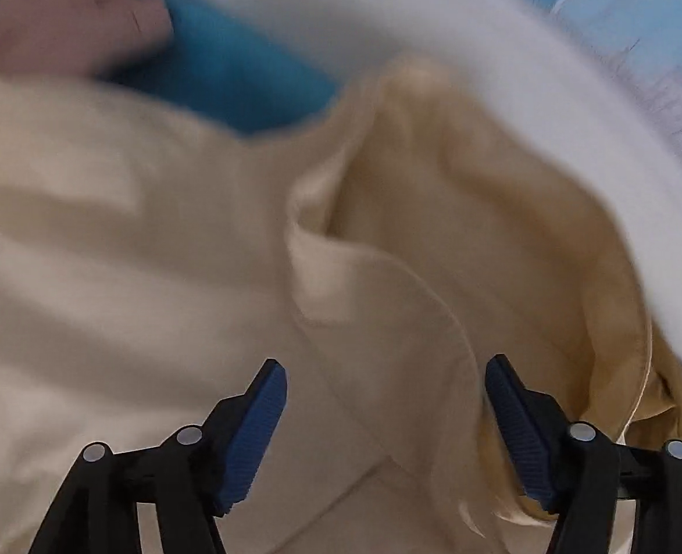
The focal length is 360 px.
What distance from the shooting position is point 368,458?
126mm

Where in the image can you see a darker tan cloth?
(675, 391)

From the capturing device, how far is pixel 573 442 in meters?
0.061

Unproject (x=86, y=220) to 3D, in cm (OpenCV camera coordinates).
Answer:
(-12.1, -2.6, 13.6)

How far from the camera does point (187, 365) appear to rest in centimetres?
12.7

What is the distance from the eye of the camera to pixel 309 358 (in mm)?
138

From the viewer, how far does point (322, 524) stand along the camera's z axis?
0.374 ft

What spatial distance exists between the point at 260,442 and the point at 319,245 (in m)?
0.062

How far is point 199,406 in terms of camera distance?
0.123m

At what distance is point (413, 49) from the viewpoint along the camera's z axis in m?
0.177

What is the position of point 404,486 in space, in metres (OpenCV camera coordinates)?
(0.023, 0.081, 0.120)

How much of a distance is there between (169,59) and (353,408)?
295 mm

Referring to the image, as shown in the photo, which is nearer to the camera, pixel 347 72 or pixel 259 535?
pixel 259 535

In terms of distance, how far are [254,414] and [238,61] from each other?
25.3 centimetres

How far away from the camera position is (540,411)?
7.5cm

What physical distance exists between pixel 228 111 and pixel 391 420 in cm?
22.5

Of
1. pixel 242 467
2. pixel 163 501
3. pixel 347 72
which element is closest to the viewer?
pixel 163 501

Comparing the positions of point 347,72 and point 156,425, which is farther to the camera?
point 347,72

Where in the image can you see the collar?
(385,198)
